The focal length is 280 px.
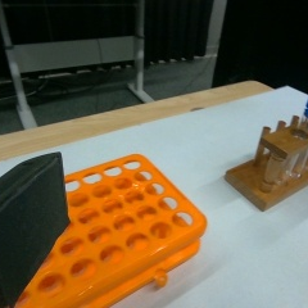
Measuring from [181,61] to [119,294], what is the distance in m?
2.642

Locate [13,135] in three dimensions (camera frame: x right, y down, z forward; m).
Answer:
(-0.222, -0.030, 0.454)

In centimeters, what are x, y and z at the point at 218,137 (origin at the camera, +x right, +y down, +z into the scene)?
(10.4, -2.6, 44.2)

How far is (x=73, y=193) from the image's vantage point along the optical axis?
264 millimetres

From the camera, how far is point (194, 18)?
8.004 feet

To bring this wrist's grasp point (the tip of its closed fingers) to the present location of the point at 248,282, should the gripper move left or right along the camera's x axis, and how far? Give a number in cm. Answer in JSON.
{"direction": "right", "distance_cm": 6.9}

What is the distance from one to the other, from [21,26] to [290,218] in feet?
6.207

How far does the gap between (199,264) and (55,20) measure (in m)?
1.933

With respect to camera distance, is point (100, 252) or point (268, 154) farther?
point (268, 154)

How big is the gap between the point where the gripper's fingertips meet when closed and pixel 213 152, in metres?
0.308

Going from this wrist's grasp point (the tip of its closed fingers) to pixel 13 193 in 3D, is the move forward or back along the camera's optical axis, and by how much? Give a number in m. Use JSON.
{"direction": "back", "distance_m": 0.044}

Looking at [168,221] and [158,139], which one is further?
[158,139]

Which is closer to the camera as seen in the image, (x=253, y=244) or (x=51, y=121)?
(x=253, y=244)

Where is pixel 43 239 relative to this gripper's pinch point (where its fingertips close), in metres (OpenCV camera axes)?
(-0.047, 0.016, -0.033)

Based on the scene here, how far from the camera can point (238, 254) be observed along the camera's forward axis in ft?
0.893

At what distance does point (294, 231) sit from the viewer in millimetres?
297

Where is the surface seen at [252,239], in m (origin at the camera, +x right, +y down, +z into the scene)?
(0.104, 0.090, 0.288)

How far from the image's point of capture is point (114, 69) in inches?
92.76

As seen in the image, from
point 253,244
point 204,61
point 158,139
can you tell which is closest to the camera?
point 253,244

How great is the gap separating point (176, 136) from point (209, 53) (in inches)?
103.14

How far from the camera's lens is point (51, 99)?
6.161ft

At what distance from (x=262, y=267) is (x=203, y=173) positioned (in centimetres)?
14.2

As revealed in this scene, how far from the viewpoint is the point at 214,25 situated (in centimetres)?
263.0

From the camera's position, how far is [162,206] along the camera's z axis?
10.36 inches

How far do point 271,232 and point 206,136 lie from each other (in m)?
0.193

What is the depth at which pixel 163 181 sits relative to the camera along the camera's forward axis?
28.2cm

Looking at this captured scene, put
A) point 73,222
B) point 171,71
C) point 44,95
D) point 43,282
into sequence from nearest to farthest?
1. point 43,282
2. point 73,222
3. point 44,95
4. point 171,71
